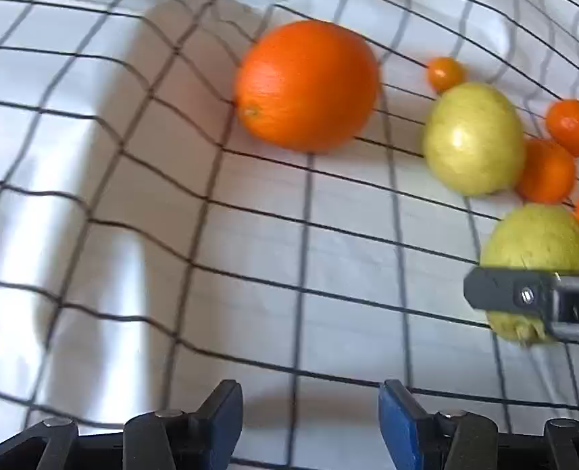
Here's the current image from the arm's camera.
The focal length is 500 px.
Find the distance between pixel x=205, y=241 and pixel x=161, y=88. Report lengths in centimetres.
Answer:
About 8.5 cm.
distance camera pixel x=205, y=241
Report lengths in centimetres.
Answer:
About 21.8 cm.
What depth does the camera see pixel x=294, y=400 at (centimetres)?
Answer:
About 18.0 cm.
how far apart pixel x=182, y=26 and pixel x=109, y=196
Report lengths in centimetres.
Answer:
About 12.6 cm.
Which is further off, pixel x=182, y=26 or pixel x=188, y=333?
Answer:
Pixel x=182, y=26.
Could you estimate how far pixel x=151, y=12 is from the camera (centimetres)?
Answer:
About 25.1 cm.
